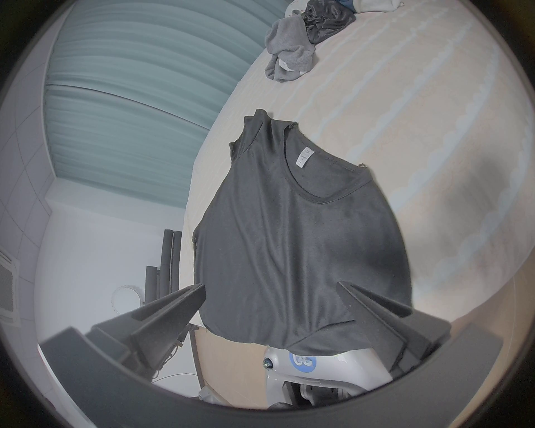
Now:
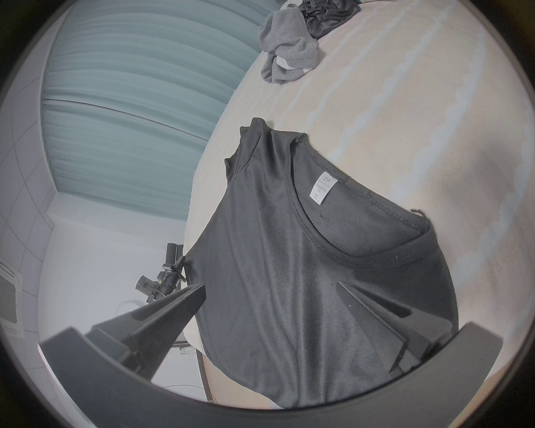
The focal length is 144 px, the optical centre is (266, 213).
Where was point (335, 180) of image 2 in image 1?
[313, 151]
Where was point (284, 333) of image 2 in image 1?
[275, 267]
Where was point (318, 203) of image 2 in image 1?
[301, 167]
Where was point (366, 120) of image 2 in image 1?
[337, 112]
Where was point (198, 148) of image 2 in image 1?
[199, 135]
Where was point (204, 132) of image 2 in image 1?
[205, 121]
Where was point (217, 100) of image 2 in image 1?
[219, 90]
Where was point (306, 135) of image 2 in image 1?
[296, 123]
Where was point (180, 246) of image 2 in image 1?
[178, 231]
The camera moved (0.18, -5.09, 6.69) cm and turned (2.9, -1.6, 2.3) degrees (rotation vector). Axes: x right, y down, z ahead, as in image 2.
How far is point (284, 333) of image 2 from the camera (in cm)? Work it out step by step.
Match in image 1: (275, 267)
Lens distortion: too large to triangulate
Estimated depth ≈ 14.3 cm
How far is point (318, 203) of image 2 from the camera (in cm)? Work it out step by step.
Match in image 1: (301, 167)
Lens distortion: small
Corrected for the turn = (301, 167) rotated by (-2.9, 1.6, -2.3) degrees = (303, 173)
Shift in y = 173 − 203 = -30 px
Pixels from centre = 173 − 213 = -40 px
Depth = (focal length × move down − pixels from centre × move ahead) ÷ shift = (144 × (-5.09) − (-40) × 6.69) ÷ (-30) = (-732.96 − (-267.6)) ÷ (-30) = -465.36 ÷ (-30) = 15.5 cm
